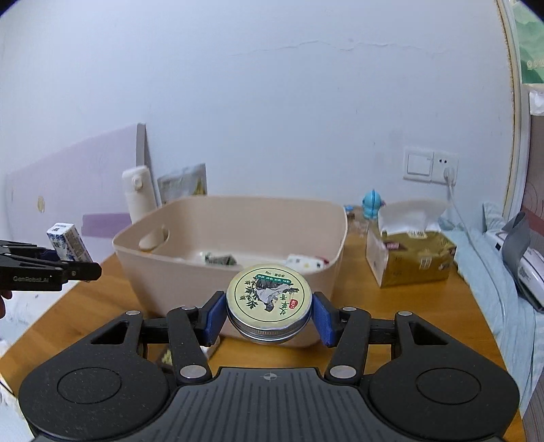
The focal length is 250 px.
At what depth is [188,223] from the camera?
1.521 feet

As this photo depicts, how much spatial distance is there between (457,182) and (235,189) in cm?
67.5

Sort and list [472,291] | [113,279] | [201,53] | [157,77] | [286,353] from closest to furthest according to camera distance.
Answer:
[286,353] → [472,291] → [113,279] → [201,53] → [157,77]

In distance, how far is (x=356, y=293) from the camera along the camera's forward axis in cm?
36.2

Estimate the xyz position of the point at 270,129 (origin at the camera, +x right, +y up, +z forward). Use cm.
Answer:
(0.6, 30.2, 65.2)

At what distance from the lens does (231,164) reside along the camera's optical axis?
0.723 meters

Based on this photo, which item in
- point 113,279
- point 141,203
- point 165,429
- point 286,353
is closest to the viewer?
point 165,429

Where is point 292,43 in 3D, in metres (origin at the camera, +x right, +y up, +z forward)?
(0.063, 0.520, 0.526)

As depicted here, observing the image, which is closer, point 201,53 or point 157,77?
point 201,53

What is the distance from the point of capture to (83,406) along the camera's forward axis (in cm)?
3.5

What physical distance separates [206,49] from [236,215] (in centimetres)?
54.4

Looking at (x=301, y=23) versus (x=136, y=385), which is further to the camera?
(x=301, y=23)

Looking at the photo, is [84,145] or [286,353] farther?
[84,145]

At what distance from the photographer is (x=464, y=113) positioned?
1.599ft

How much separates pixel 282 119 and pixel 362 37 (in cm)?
33.1

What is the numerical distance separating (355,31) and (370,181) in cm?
43.2

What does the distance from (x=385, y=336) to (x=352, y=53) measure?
691 mm

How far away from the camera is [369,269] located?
0.415 metres

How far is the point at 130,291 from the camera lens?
399 millimetres

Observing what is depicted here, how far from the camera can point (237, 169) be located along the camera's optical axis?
2.381 feet

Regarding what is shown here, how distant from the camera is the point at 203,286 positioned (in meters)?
0.251

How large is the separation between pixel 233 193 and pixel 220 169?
0.275 ft

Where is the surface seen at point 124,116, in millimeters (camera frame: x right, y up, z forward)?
(-509, 432, 717)
